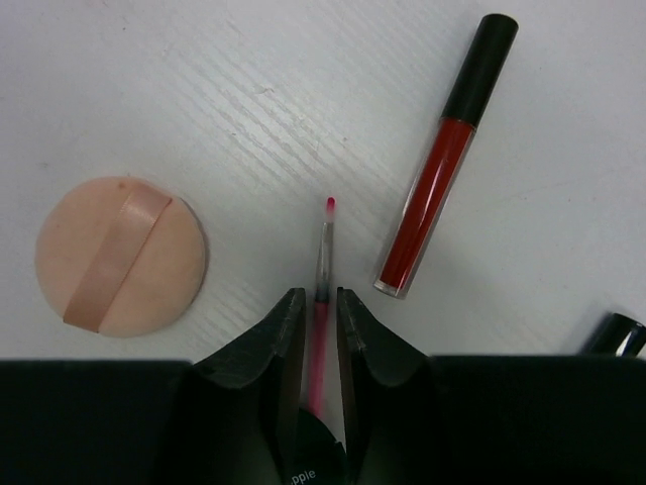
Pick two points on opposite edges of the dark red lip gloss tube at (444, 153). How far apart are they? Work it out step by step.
True span: about 1.1 cm
Endpoints: (432, 149), (462, 161)
Apparent span = sqrt((462 - 432)^2 + (161 - 149)^2) = 32 px
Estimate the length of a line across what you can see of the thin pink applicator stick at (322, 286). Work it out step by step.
True span: about 8.1 cm
Endpoints: (313, 412), (329, 198)
Apparent span = sqrt((329 - 313)^2 + (412 - 198)^2) = 215 px
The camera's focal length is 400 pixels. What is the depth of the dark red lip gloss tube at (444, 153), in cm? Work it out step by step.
Distance = focal length * true span / apparent span = 400 * 1.1 / 32 = 13.8 cm
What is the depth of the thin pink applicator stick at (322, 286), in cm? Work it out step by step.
Distance = focal length * true span / apparent span = 400 * 8.1 / 215 = 15.1 cm
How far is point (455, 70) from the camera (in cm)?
14.4
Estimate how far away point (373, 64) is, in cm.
14.3
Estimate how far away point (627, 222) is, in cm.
15.1
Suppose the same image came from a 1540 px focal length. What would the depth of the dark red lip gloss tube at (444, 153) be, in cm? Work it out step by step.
Distance = focal length * true span / apparent span = 1540 * 1.1 / 32 = 52.9 cm
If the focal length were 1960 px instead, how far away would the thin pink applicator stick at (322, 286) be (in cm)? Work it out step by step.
Distance = focal length * true span / apparent span = 1960 * 8.1 / 215 = 73.8 cm
